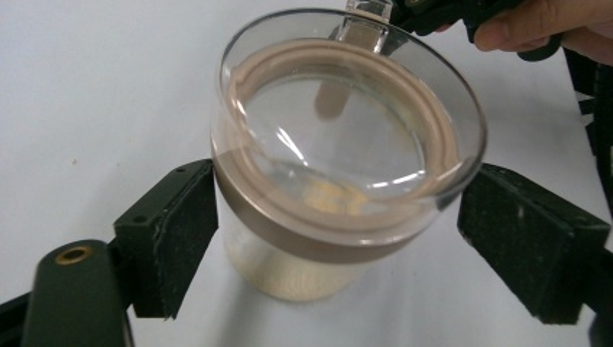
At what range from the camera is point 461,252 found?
7.33 inches

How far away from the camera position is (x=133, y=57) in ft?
0.72

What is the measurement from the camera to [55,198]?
6.37 inches

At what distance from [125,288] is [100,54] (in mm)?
212

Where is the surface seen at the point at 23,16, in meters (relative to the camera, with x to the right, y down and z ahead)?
(-0.201, -0.111, 0.222)

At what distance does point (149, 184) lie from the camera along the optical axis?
0.17 meters

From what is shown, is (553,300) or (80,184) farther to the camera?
(80,184)

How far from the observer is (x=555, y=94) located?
11.13 inches

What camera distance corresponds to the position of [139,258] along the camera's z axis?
6.7 cm

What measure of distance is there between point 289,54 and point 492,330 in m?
0.17

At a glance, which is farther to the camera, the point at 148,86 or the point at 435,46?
the point at 435,46

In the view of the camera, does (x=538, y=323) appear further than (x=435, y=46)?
No

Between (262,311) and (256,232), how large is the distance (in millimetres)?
93

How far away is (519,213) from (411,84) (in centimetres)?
4.6

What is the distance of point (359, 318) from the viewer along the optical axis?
0.16 m

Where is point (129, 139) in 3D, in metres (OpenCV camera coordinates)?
(-0.106, -0.020, 0.187)

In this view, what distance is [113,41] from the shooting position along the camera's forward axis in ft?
0.74

